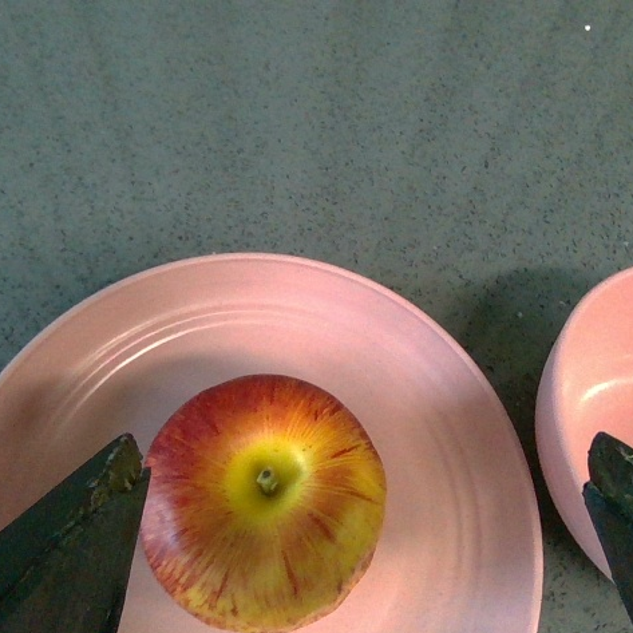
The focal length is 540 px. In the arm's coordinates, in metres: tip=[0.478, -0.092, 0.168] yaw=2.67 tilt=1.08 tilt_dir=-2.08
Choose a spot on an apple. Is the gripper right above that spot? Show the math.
Apple: at (264, 511)
Spot straight below the gripper: (325, 500)
Gap right in the image ≈ -0.016 m
Gap up in the image ≈ -0.004 m
Image right, in the arm's axes = (cos(yaw), sin(yaw)) = (cos(2.67), sin(2.67)) = (-0.891, 0.454)
Image up, in the arm's axes = (-sin(yaw), cos(yaw)) = (-0.454, -0.891)
Move = gap right · image right + gap up · image up = -0.016 · (-0.891, 0.454) + (-0.004) · (-0.454, -0.891) = (0.016, -0.004) m
New position = tip + move = (0.478, -0.092) + (0.016, -0.004) = (0.494, -0.096) m
Length of the move = √(0.016² + (-0.004)²) = 0.016 m
Lined up (within 0.02 m)? 0.016 < 0.02, so yes
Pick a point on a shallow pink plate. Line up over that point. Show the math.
Shallow pink plate: at (455, 574)
Spot straight below the gripper: (325, 500)
Gap right in the image ≈ 0.053 m
Gap up in the image ≈ -0.011 m
Image right, in the arm's axes = (cos(yaw), sin(yaw)) = (cos(2.67), sin(2.67)) = (-0.891, 0.454)
Image up, in the arm's axes = (-sin(yaw), cos(yaw)) = (-0.454, -0.891)
Move = gap right · image right + gap up · image up = 0.053 · (-0.891, 0.454) + (-0.011) · (-0.454, -0.891) = (-0.042, 0.034) m
New position = tip + move = (0.478, -0.092) + (-0.042, 0.034) = (0.436, -0.058) m
Length of the move = √((-0.042)² + 0.034²) = 0.054 m
Already lined up (within 0.02 m)? 0.054 ≥ 0.02, so no
